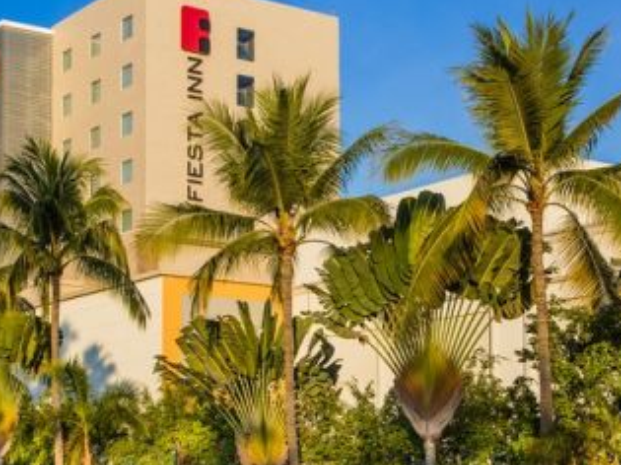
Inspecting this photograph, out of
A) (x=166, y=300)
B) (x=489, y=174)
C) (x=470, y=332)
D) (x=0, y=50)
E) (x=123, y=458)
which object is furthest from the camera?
(x=0, y=50)

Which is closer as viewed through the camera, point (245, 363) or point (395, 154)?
point (395, 154)

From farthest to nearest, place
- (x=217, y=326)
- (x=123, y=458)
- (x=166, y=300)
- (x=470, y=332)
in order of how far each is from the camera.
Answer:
(x=166, y=300) → (x=123, y=458) → (x=217, y=326) → (x=470, y=332)

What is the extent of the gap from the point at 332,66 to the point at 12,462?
33.0 metres

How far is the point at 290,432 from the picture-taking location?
1265 inches

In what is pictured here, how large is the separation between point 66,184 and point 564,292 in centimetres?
1441

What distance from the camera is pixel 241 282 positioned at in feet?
215

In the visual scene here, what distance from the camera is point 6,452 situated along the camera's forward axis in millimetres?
48340

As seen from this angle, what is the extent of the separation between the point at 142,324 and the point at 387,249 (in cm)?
1087

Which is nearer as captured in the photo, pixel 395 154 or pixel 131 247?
pixel 395 154

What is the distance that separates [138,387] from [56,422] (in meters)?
17.1

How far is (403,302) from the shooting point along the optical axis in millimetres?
32044

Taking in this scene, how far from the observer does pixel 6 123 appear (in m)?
73.8

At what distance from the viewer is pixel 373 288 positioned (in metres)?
33.2

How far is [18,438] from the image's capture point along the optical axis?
47477mm

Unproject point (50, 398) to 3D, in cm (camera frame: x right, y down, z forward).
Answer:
(-801, 513, 4342)

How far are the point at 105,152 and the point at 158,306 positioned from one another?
37.3ft

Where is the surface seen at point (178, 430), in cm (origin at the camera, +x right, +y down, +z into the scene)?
(-401, 602, 4300)

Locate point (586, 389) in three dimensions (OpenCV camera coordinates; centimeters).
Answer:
(573, 326, 2970)

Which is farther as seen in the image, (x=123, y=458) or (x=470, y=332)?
(x=123, y=458)

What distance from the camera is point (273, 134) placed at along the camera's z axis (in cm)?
3212

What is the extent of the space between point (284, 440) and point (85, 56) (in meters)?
40.4

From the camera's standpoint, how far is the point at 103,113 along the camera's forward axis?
70.0 m
